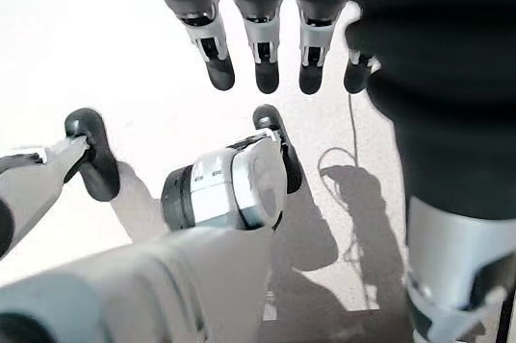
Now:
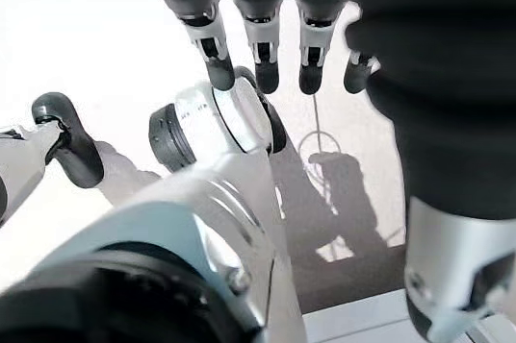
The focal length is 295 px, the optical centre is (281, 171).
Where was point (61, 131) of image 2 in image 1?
[87, 147]
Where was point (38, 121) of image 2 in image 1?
[69, 134]
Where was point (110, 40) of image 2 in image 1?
[147, 67]
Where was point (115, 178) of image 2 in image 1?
[128, 196]
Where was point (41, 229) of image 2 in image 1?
[54, 235]
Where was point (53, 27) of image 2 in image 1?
[97, 49]
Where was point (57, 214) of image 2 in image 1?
[70, 223]
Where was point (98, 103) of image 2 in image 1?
[127, 123]
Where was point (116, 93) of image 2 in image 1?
[145, 117]
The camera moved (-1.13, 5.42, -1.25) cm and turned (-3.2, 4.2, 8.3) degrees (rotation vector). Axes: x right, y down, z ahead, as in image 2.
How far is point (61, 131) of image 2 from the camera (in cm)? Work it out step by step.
In image 1: (87, 147)
Lens distortion: small
With the camera's turn undone = (87, 147) rotated by (3.2, -4.2, -8.3) degrees = (51, 160)
Shift in y = 160 - 131 = 29 px
Pixels from centre = 160 - 171 = -11 px
Depth = (focal length * move down - pixels from centre * move ahead) / shift = (295 * 5.42 - (-11) * (-1.25)) / 29 = (1598.9 - 13.75) / 29 = 1585.15 / 29 = 54.7 cm
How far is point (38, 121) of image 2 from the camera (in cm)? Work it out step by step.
In image 1: (69, 134)
Lens distortion: small
With the camera's turn undone = (69, 134) rotated by (3.2, -4.2, -8.3) degrees = (28, 149)
Shift in y = 149 - 121 = 28 px
Pixels from centre = 149 - 171 = -22 px
Depth = (focal length * move down - pixels from centre * move ahead) / shift = (295 * 5.42 - (-22) * (-1.25)) / 28 = (1598.9 - 27.5) / 28 = 1571.4 / 28 = 56.1 cm
